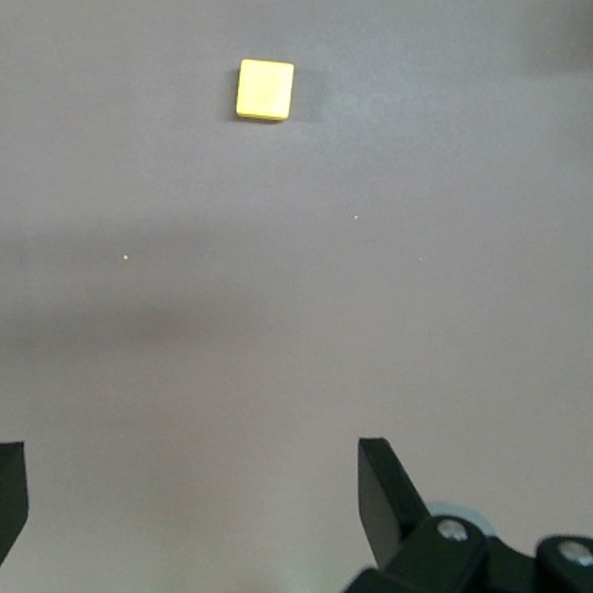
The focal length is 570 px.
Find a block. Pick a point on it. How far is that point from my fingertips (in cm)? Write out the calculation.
Where the fingertips would meet: at (192, 450), depth ≈ 16.4 cm
Block: at (266, 91), depth ≈ 52.9 cm
Ahead = object depth - fingertip depth = 52.9 - 16.4 = 36.5 cm
Right of the fingertips ≈ 4.5 cm
Down from the fingertips ≈ -20.3 cm
Distance = sqrt(ahead^2 + right^2 + down^2) = sqrt(36.5^2 + 4.5^2 + (-20.3)^2) = 42.0 cm
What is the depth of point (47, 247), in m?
0.60
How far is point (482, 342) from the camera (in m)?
0.60
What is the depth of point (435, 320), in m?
0.60
